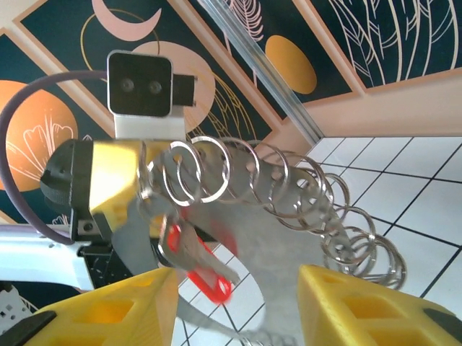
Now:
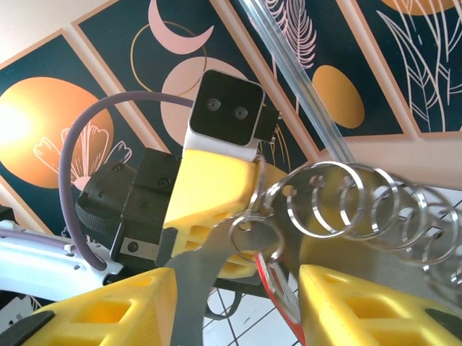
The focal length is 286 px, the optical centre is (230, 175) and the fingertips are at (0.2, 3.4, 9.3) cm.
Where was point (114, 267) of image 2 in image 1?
[82, 242]
